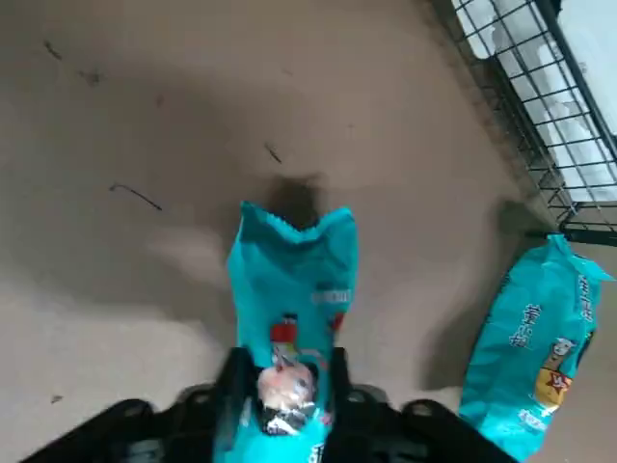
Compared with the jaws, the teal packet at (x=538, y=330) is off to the right.
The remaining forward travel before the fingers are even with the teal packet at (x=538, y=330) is 3.9 centimetres.
